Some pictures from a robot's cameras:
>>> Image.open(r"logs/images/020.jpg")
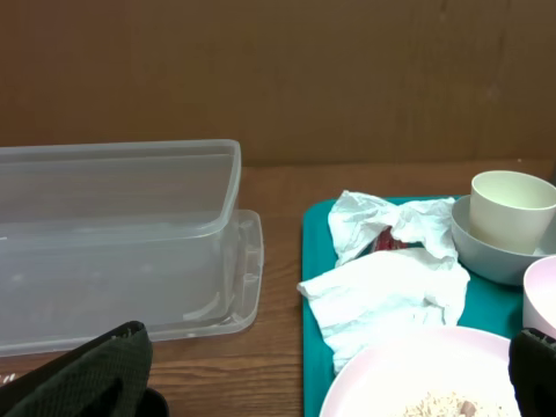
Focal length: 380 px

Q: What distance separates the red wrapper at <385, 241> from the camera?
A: 0.393 m
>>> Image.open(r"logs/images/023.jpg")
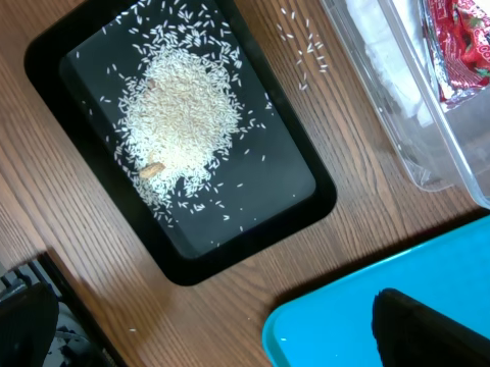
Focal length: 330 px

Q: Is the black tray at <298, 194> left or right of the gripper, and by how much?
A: 0.085 m right
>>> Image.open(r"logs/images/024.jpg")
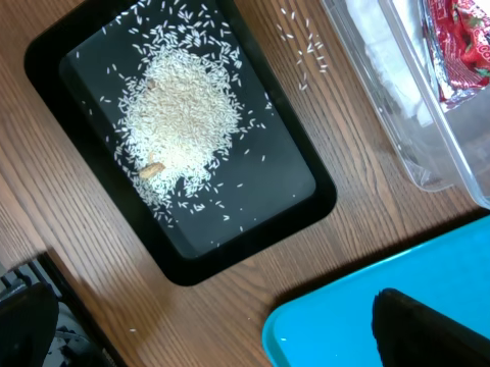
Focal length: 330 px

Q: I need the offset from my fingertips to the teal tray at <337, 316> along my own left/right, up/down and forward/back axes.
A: 0.137 m right, then 0.227 m down, then 0.200 m forward
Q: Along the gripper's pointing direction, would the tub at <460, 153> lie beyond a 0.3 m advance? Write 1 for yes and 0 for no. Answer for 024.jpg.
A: 0
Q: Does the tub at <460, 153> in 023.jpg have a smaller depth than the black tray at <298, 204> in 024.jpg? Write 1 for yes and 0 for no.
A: 1
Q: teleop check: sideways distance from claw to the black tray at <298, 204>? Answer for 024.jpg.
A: 0.085 m right
